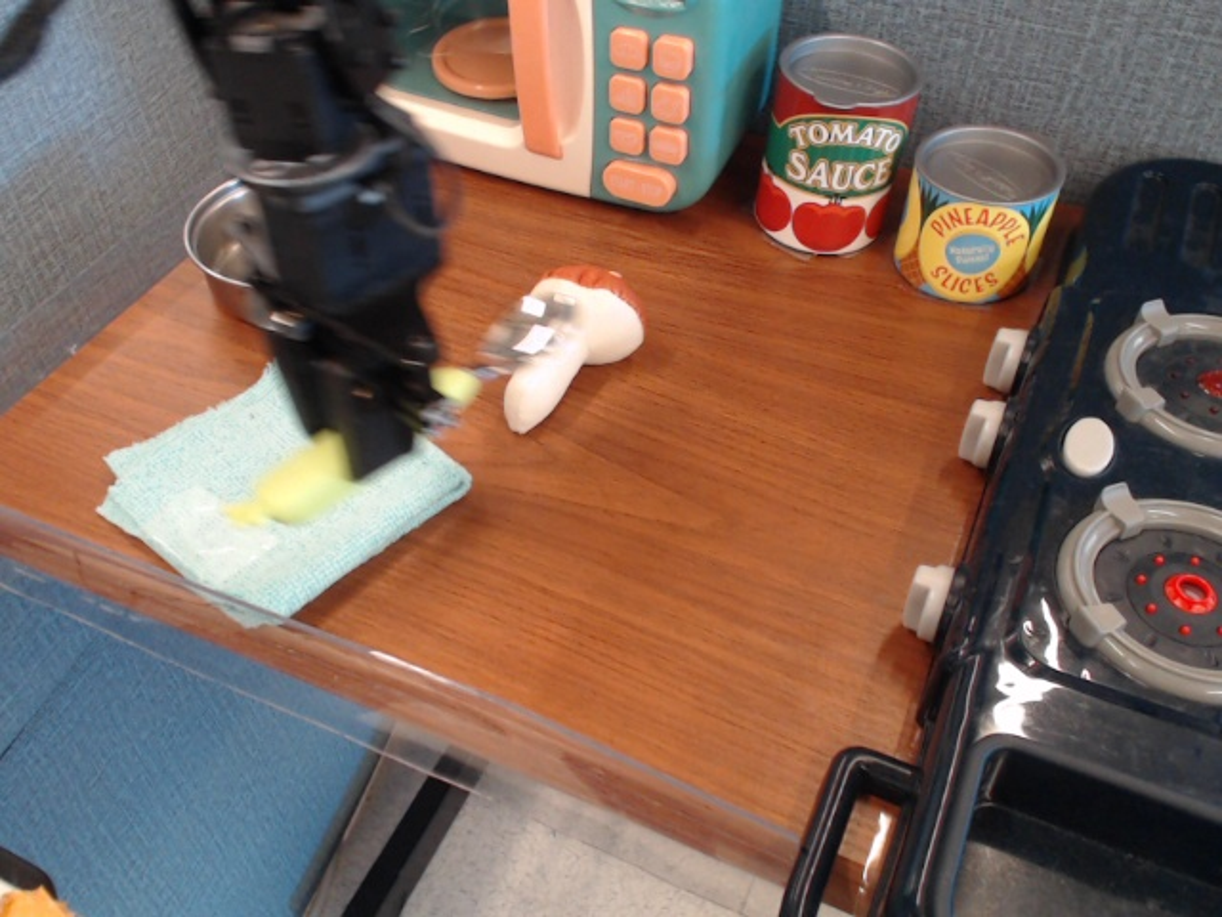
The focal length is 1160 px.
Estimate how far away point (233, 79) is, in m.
0.304
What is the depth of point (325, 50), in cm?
30.3
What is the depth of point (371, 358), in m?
0.348
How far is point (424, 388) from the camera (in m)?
0.339
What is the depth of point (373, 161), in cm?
32.9
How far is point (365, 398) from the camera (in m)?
0.354
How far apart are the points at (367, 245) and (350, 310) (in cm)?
2.0
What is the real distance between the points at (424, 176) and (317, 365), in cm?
8.1
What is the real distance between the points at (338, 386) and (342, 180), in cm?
6.6
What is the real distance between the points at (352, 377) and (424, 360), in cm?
3.0
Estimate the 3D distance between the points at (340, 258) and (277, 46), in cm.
6.3
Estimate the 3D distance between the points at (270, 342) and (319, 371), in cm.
1.8
